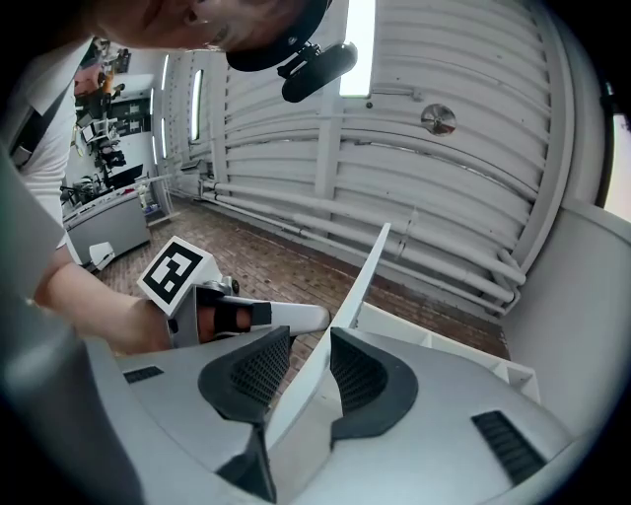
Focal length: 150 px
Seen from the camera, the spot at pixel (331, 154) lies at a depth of 110.8 cm.
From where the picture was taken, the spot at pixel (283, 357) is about 9.6 cm away.
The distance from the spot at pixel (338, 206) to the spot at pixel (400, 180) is 60.0 cm.
